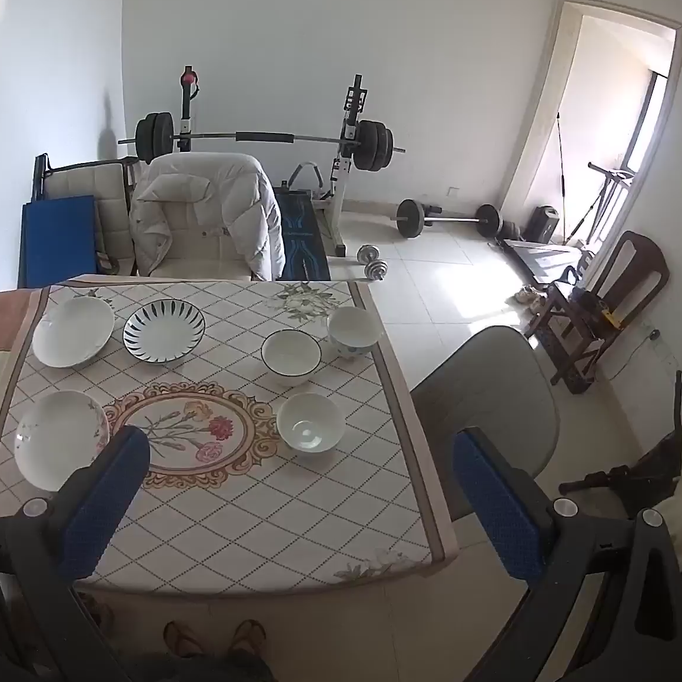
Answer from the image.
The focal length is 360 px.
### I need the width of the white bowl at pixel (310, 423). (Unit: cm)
11.5cm

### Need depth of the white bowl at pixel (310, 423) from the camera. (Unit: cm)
62.0cm

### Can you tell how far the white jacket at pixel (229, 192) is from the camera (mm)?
1225mm

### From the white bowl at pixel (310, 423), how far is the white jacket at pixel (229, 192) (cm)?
92.8cm

